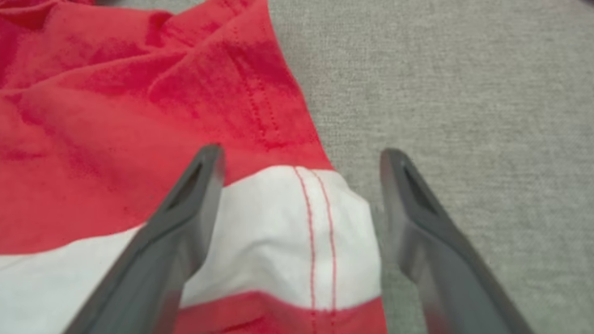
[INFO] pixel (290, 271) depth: 99mm.
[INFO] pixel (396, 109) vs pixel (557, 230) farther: Pixel (396, 109).
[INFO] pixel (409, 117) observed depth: 140mm.
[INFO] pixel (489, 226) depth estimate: 116mm.
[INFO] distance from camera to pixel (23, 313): 113mm.
